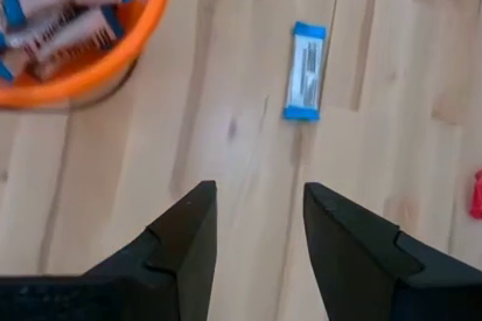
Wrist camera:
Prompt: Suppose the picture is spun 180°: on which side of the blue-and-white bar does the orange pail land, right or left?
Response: right

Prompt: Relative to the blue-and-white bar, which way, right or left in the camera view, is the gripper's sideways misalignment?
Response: left

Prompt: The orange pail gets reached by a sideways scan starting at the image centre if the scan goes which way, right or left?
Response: left

